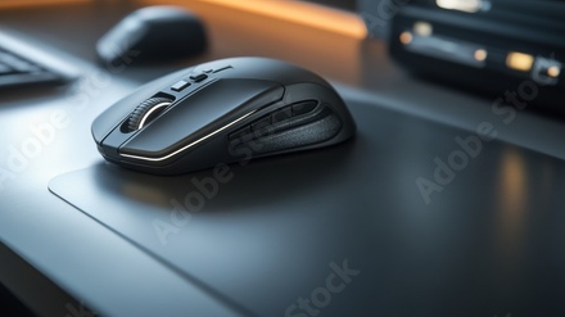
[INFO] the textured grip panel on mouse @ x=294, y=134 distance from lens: 745 mm
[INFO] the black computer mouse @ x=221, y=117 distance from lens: 718 mm
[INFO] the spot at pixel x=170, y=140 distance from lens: 712 mm
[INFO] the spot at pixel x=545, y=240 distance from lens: 658 mm
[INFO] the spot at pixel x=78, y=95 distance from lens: 863 mm
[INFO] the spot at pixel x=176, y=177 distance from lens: 718 mm
